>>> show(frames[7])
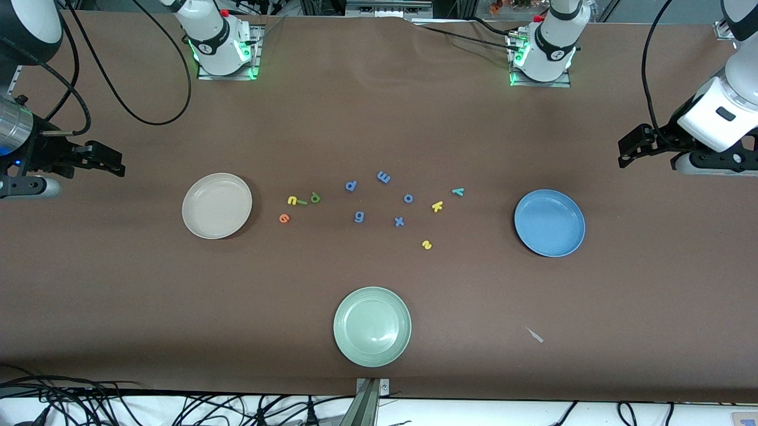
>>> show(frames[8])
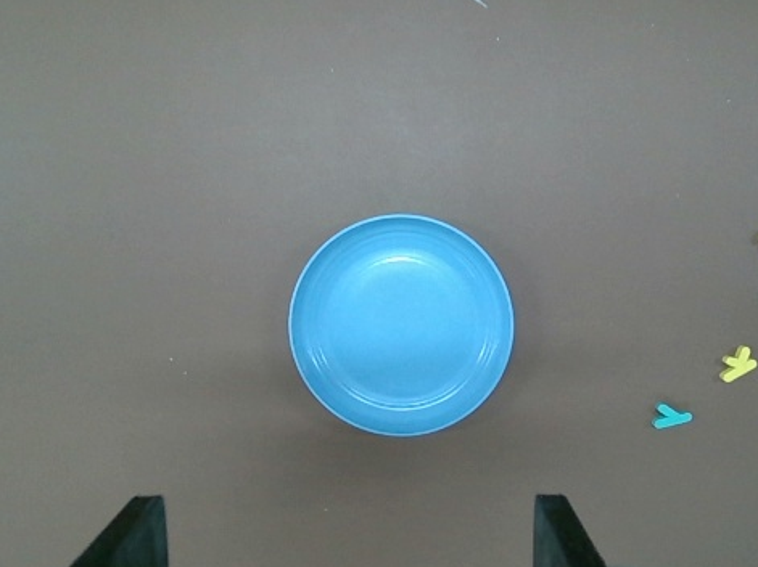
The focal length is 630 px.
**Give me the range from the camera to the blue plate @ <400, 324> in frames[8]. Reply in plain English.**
It's 56.5 cm away.

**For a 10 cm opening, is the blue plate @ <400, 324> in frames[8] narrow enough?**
No.

